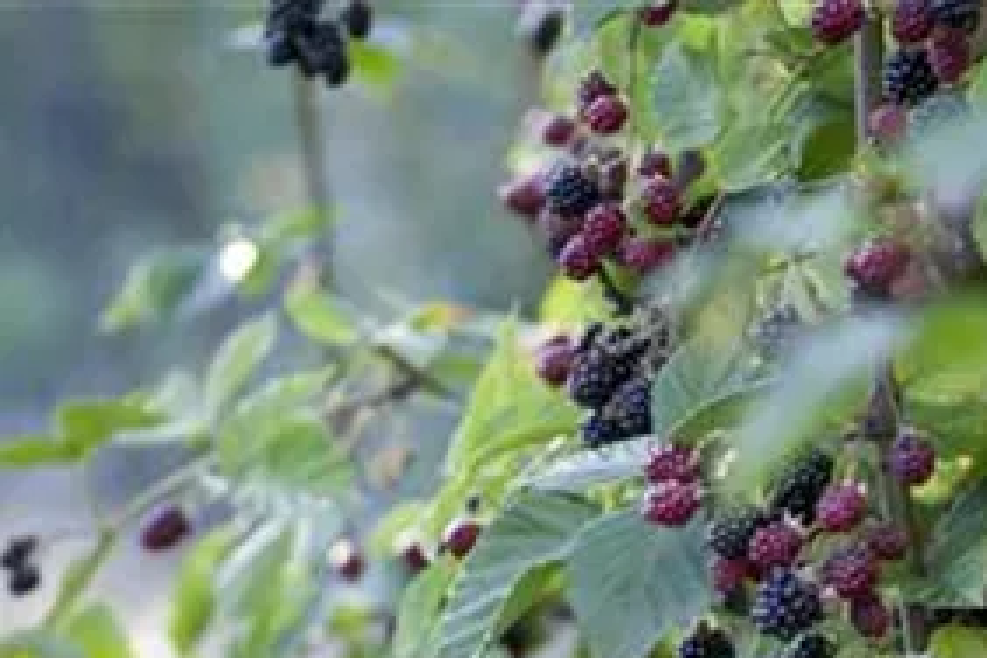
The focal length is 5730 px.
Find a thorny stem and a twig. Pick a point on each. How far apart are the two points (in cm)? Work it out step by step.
Thorny stem: at (883, 379), depth: about 165.6 cm
Twig: at (316, 173), depth: about 254.9 cm
Gap across the image: about 27.5 cm
Depth gap = 254.9 - 165.6 = 89.3 cm
Distance = sqrt(gap across the image^2 + depth gap^2) = sqrt(27.5^2 + 89.3^2) = 93.4 cm
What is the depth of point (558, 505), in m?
1.748
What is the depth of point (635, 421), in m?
1.721
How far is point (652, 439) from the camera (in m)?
1.687
